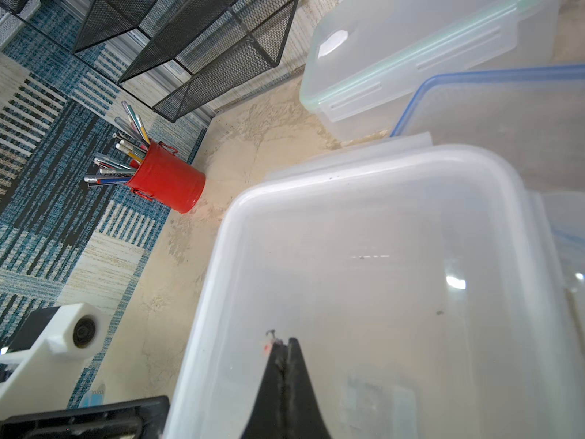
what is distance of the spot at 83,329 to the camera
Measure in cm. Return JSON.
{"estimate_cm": 14.4}

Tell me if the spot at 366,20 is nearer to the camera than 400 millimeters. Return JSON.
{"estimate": true}

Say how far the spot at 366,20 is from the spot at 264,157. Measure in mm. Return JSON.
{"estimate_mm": 223}

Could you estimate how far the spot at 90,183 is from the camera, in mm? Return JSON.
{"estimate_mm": 389}

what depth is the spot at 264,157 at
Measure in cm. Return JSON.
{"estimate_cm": 40.8}

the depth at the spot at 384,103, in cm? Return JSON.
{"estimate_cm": 22.4}

